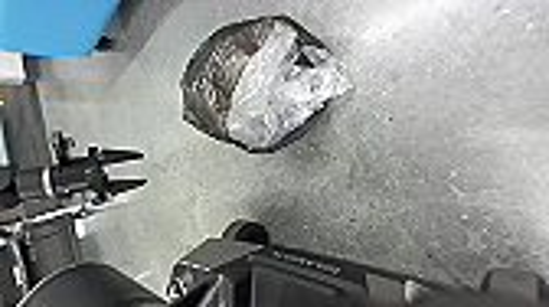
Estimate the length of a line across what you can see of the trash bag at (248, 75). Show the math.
True size ~ 25.1 cm
Opposite edges: (214, 37), (297, 130)
Size in pixels = sqrt((297 - 214)**2 + (130 - 37)**2) = 125 px
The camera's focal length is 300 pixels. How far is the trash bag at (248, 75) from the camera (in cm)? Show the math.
Distance = focal length * true size / size in pixels = 300 * 25.1 / 125 = 60.2 cm
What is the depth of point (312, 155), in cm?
69.8
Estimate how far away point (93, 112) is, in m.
1.636
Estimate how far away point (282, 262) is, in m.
0.550
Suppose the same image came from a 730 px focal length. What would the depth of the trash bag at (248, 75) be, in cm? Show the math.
Distance = focal length * true size / size in pixels = 730 * 25.1 / 125 = 146.6 cm
